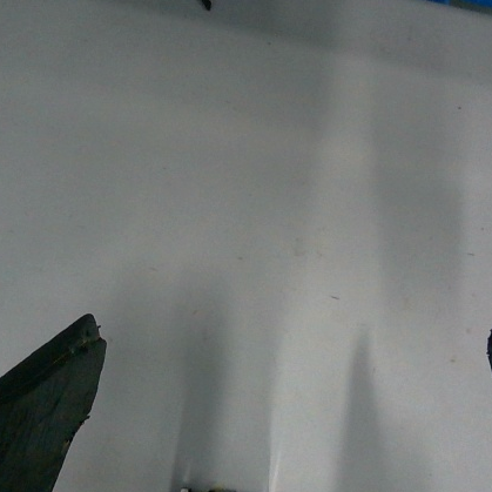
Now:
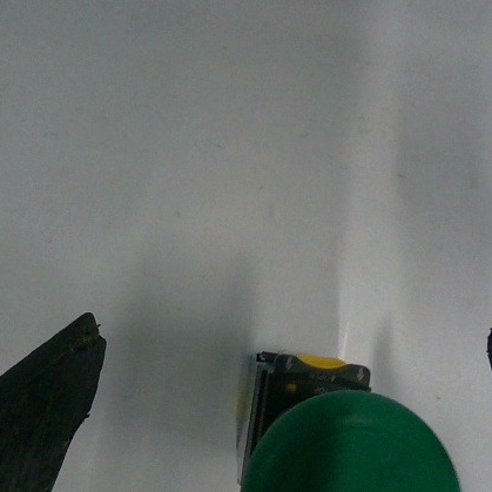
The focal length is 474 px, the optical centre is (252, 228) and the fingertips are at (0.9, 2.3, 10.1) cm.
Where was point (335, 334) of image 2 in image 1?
[265, 468]
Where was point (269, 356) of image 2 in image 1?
[193, 491]
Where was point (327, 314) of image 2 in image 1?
[257, 446]
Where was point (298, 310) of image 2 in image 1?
[228, 442]
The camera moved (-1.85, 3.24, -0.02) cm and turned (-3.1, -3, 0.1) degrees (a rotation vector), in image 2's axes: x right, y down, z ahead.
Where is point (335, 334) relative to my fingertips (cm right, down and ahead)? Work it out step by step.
Match in image 1: (265, 468)
Lens distortion: small
Corrected for the turn = (265, 468) rotated by (3.1, 3, -0.1) degrees = (290, 437)
Disparity in y = 437 - 334 = 103 px
Pixels from centre = 437 - 228 = 209 px
Depth = (focal length * move down - pixels from centre * move ahead) / disparity = (474 * 3.24 - 209 * (-0.02)) / 103 = (1535.76 - (-4.18)) / 103 = 1539.94 / 103 = 15.0 cm
Right of the camera = (x - centre x) * depth / focal length = (335 - 252) * 15.0 / 474 = 2.6 cm
Down from the camera = (y - centre y) * depth / focal length = (334 - 228) * 15.0 / 474 = 3.4 cm
From the fingertips = (right, down, depth) - fingertips = (2.6, 3.4, 15.0) - (0.9, 2.3, 10.1) = (1.7, 1.1, 4.9) cm
Would the fingertips close on that exact spot? no
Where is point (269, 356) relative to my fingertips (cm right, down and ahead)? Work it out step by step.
Match in image 1: (193, 491)
Lens distortion: small
Corrected for the turn = (193, 491) rotated by (3.1, 3, -0.1) degrees = (220, 457)
Disparity in y = 457 - 356 = 101 px
Pixels from centre = 457 - 228 = 229 px
Depth = (focal length * move down - pixels from centre * move ahead) / disparity = (474 * 3.24 - 229 * (-0.02)) / 101 = (1535.76 - (-4.58)) / 101 = 1540.34 / 101 = 15.3 cm
Right of the camera = (x - centre x) * depth / focal length = (269 - 252) * 15.3 / 474 = 0.5 cm
Down from the camera = (y - centre y) * depth / focal length = (356 - 228) * 15.3 / 474 = 4.1 cm
From the fingertips = (right, down, depth) - fingertips = (0.5, 4.1, 15.3) - (0.9, 2.3, 10.1) = (-0.4, 1.8, 5.2) cm
Would the fingertips close on that exact spot? no
